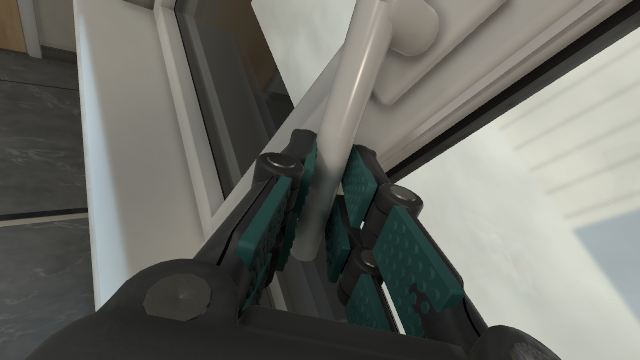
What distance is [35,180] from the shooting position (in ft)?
4.24

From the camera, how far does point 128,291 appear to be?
0.114 ft

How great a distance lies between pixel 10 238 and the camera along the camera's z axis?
1.15 m

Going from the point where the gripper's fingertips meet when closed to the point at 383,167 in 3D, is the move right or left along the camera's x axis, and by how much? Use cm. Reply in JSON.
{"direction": "right", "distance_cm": 4.3}

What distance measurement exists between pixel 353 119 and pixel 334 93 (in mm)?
13

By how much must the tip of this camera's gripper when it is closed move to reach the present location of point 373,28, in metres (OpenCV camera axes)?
(0.019, -0.064, -0.032)

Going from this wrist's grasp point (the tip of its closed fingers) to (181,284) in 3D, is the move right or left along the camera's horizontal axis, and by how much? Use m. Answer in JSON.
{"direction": "left", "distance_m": 0.020}

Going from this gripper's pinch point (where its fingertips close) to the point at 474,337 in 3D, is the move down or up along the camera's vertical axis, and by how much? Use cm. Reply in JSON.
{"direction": "down", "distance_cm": 2.3}

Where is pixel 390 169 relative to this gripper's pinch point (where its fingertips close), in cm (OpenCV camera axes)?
(5.0, -1.6, 6.3)

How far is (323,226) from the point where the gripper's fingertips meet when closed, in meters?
0.02

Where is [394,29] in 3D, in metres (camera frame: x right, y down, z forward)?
(0.028, -0.057, 0.101)

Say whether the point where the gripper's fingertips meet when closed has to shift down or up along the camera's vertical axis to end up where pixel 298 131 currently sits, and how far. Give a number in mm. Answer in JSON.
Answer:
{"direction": "up", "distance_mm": 31}

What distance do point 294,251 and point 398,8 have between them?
0.385 feet

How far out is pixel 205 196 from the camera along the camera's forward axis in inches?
17.32

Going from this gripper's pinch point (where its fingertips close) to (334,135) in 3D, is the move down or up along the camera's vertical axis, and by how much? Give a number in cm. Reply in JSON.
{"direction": "up", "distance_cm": 2.7}

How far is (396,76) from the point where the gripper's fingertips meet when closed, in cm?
7.1

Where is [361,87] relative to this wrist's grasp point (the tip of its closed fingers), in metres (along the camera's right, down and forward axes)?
(0.016, -0.045, -0.023)

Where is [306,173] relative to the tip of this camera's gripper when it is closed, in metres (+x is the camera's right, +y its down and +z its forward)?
(-0.005, -0.011, -0.036)

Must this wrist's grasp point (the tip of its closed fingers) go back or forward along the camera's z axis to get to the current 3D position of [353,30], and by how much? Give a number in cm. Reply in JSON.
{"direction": "back", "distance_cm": 2.9}

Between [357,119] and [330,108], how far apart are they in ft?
0.04
